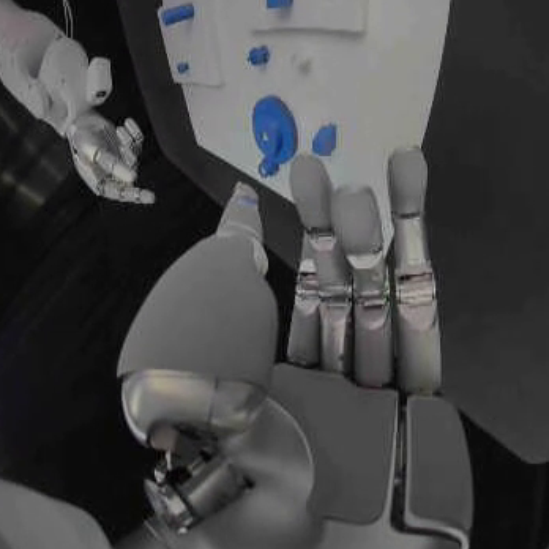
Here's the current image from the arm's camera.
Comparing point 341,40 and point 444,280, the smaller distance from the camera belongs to point 341,40.
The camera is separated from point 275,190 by 28.9 cm.
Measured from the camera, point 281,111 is 18.3 cm away.
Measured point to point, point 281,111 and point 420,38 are 13.3 cm apart.
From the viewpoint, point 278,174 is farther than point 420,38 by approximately 18.2 cm.
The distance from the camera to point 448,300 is 18.1 cm.
